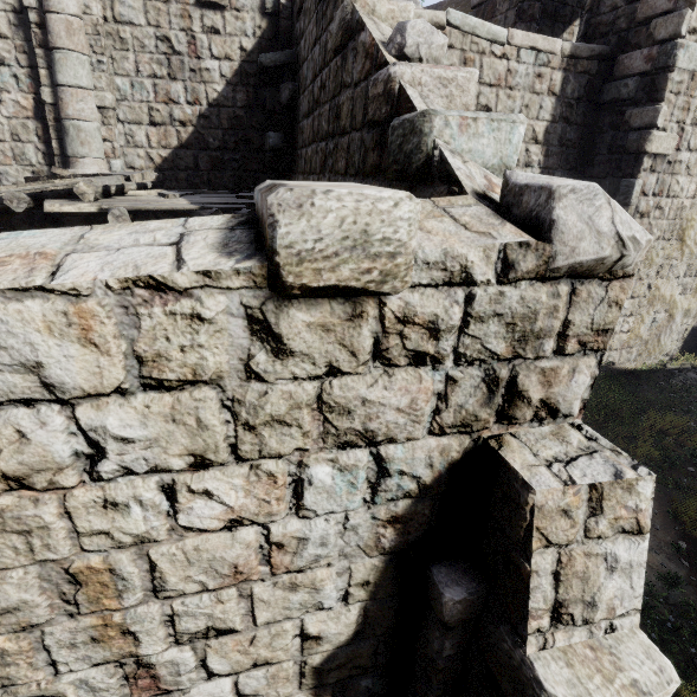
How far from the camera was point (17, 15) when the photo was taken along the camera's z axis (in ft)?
24.4

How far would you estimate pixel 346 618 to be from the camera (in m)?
2.84

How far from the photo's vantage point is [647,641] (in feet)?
7.45

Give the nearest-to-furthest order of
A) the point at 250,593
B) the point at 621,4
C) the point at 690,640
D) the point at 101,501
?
the point at 101,501, the point at 250,593, the point at 690,640, the point at 621,4

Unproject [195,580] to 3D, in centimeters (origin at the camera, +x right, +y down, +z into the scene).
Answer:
(-92, 139, 229)

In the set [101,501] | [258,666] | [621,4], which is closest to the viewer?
[101,501]

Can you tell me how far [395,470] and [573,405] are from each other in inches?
49.7

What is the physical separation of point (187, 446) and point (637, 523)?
2518 millimetres

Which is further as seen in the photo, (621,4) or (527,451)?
(621,4)

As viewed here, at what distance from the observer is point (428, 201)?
89.2 inches

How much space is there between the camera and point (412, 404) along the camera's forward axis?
216 cm

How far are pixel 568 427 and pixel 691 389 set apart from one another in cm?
884

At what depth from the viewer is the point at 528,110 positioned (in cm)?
710

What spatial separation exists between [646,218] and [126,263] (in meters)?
9.34

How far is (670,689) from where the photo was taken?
212cm

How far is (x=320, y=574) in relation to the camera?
2.56 m

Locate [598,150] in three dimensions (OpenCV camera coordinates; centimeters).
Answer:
(503, -400, 763)

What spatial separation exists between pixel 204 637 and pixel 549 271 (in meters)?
3.10

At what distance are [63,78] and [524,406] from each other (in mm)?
10525

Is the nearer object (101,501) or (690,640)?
(101,501)

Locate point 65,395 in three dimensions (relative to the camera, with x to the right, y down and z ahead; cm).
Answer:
(-124, 20, 164)

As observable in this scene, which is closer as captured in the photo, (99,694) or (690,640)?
(99,694)

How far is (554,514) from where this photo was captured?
2.07 metres
